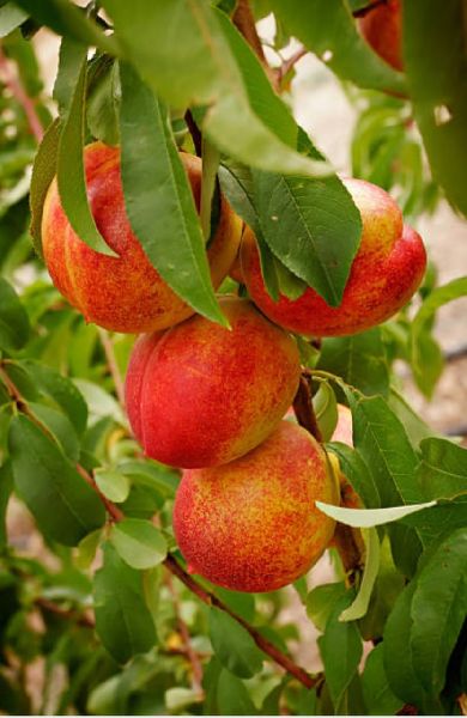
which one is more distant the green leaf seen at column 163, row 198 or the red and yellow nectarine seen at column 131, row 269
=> red and yellow nectarine
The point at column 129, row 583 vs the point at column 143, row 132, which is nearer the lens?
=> point at column 143, row 132
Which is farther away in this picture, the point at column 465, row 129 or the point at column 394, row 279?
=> point at column 394, row 279
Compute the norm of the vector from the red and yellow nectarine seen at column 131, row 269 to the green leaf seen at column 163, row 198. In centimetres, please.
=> 7.3
